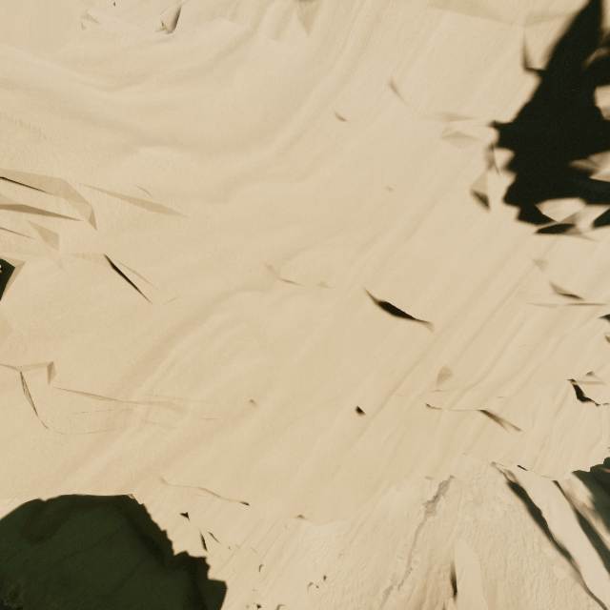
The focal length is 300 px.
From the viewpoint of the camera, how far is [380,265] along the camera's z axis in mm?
7965

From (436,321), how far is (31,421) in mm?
8580

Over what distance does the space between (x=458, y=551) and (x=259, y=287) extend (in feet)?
87.2

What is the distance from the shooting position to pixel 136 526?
17.9 metres

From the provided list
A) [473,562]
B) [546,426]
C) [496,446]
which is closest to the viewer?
[496,446]

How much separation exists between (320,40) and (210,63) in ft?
8.60

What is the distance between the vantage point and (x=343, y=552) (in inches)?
820

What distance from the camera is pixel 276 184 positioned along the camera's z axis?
21.4ft

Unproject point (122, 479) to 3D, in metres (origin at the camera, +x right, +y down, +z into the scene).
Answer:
(-3.24, 3.10, 5.41)

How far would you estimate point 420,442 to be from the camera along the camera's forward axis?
27.7ft

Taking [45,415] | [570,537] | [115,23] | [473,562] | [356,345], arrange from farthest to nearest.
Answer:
1. [570,537]
2. [473,562]
3. [356,345]
4. [115,23]
5. [45,415]

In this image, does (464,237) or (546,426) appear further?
(546,426)

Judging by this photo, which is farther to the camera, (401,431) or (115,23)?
(401,431)

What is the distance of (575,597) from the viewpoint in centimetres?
2080

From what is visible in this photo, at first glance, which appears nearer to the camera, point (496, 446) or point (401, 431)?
point (401, 431)

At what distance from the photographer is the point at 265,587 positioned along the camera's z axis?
61.3 ft

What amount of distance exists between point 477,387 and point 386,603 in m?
19.8

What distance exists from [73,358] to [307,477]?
5.09 metres

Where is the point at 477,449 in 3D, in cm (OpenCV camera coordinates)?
(544, 454, 959)

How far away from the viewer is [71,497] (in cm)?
1786

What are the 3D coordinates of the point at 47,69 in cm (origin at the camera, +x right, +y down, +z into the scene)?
(-371, -340, 439)

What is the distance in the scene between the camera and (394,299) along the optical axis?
8.09m

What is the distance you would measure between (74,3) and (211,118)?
682 inches
